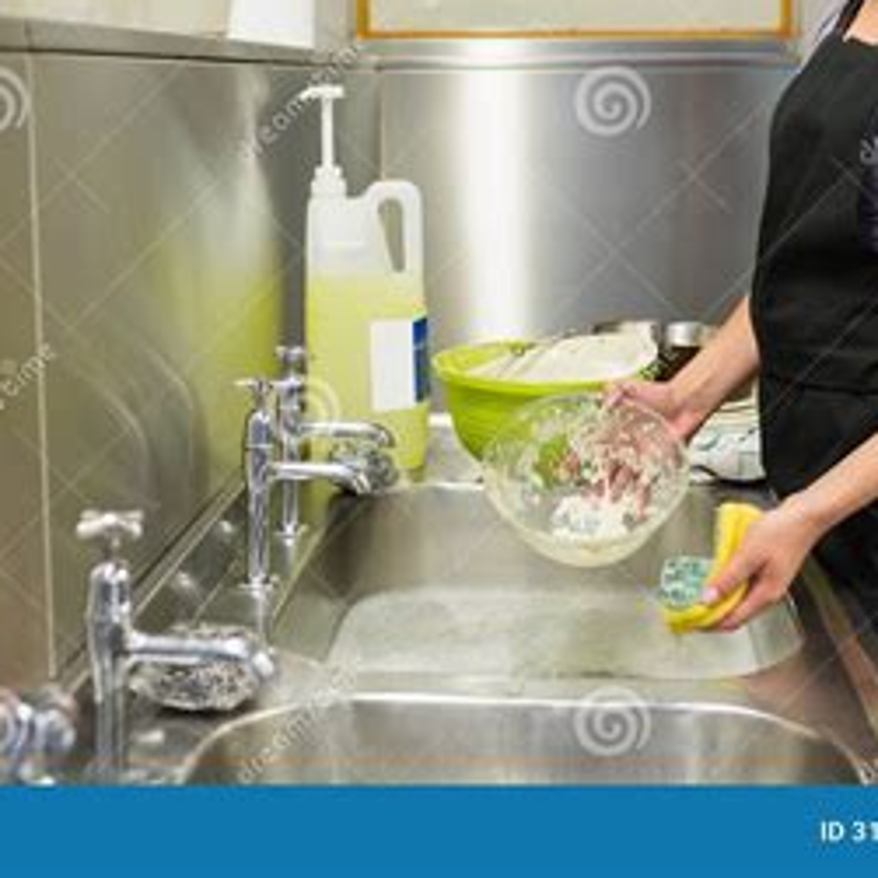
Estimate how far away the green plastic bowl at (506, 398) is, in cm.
172.0
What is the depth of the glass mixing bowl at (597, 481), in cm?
148.3
